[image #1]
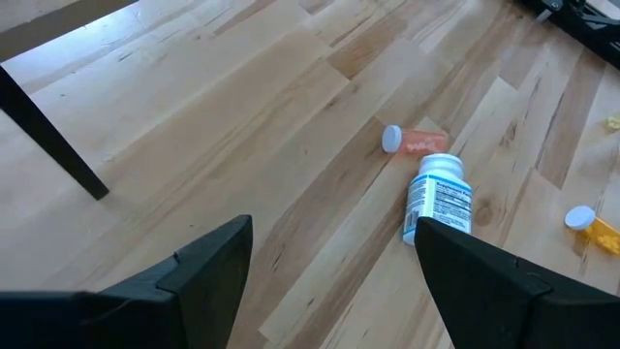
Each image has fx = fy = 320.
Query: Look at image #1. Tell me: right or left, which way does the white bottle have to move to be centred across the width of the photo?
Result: left
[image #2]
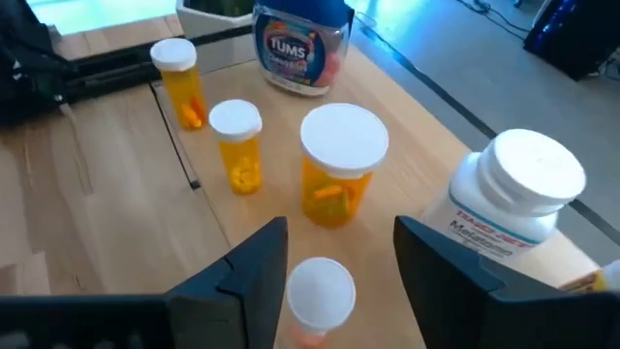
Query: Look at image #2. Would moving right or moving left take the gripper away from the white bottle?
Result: left
